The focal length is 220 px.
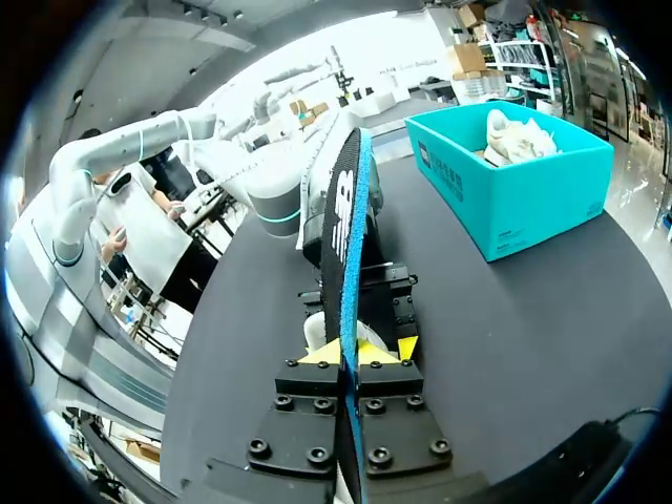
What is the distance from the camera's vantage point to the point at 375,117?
138.0 centimetres

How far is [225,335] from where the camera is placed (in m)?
0.370

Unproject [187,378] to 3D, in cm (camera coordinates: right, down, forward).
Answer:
(-34.7, 25.5, 32.0)

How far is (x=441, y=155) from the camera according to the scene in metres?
0.310

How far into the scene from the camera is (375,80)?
278.4 centimetres

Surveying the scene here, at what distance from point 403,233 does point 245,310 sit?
340mm

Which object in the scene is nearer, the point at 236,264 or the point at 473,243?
the point at 473,243

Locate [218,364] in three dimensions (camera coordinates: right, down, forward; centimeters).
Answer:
(-24.4, 19.7, 32.1)

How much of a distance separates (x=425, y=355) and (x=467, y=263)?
0.143m

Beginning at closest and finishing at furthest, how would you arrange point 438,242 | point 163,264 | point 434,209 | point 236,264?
point 438,242 → point 434,209 → point 236,264 → point 163,264

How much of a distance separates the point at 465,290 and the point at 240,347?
0.369 meters

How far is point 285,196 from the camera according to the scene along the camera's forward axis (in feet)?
1.039

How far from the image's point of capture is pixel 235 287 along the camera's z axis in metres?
0.479

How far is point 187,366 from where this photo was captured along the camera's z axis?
1.131 ft

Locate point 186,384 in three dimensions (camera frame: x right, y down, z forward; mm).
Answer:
(-343, 264, 308)

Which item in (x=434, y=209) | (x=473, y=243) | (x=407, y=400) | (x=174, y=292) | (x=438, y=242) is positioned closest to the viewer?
(x=407, y=400)

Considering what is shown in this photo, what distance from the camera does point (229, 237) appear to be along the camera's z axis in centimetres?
292.8

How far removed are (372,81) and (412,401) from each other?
13.399 ft

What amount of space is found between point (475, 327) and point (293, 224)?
0.325 m

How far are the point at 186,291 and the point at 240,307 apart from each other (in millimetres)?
838

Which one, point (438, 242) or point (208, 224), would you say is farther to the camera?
point (208, 224)

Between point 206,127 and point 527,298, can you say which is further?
point 206,127

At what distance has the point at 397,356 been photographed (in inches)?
7.72
